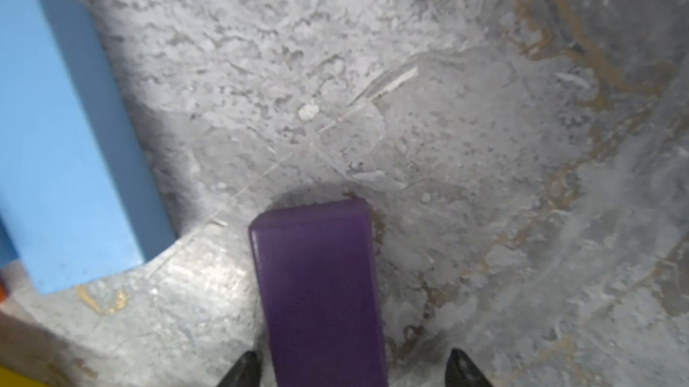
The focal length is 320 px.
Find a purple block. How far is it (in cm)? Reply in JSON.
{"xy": [311, 245], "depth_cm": 7.6}
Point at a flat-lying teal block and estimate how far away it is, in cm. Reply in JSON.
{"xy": [9, 47], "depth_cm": 6.7}
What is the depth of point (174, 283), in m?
0.092
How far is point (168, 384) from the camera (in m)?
0.097
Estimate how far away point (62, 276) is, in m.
0.076
